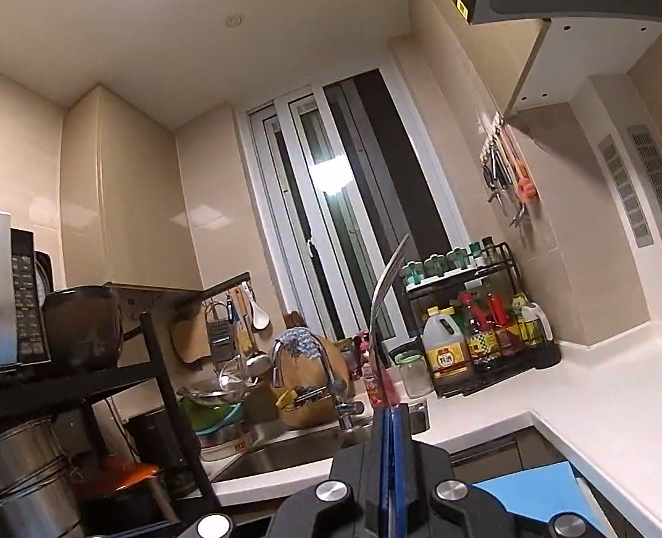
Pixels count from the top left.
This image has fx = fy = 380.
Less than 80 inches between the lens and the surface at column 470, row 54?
Yes.
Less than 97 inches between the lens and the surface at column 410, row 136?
Yes.
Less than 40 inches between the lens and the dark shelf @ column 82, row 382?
Yes.
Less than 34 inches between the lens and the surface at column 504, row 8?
Yes.
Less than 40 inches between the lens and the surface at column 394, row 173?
No.
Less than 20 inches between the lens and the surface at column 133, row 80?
No.
